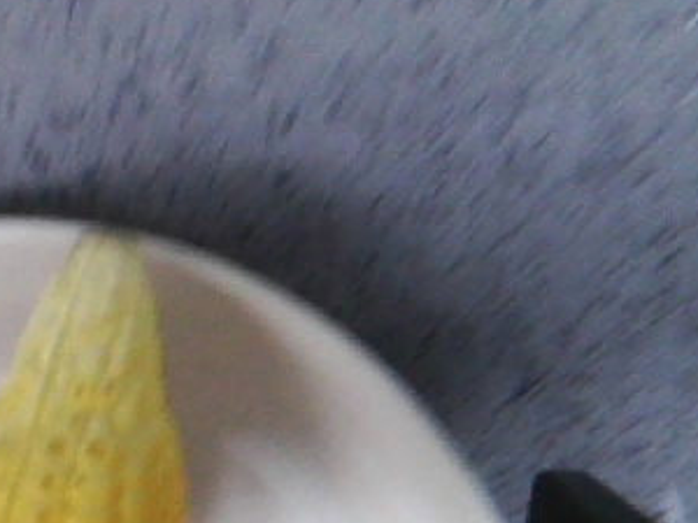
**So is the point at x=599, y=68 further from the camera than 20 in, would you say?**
no

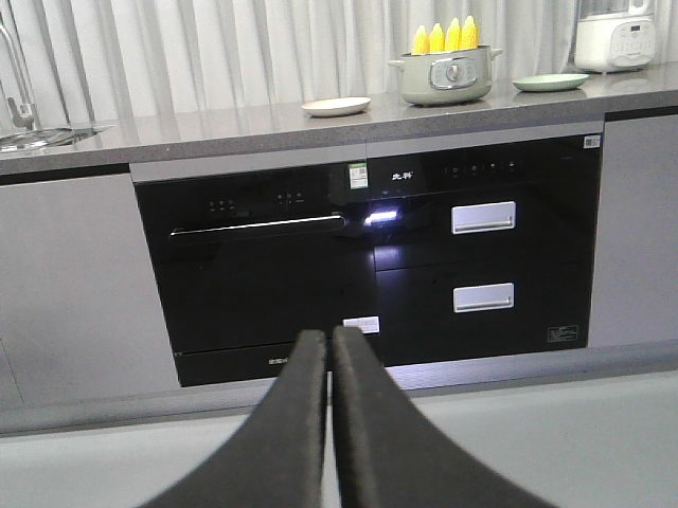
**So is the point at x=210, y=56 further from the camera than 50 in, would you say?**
yes

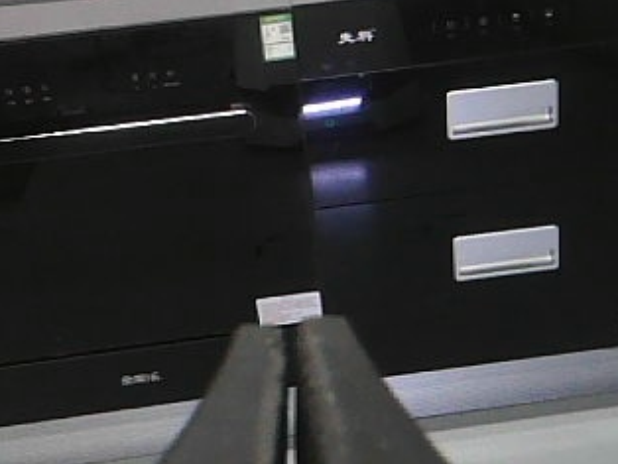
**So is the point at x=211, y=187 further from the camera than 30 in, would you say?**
yes

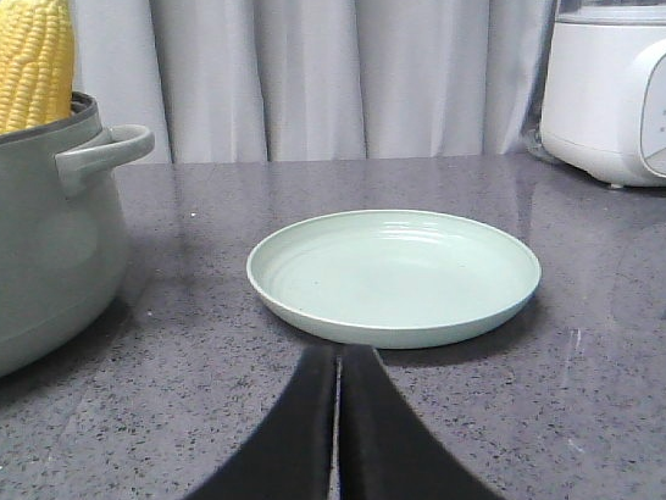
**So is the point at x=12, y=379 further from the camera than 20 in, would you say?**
no

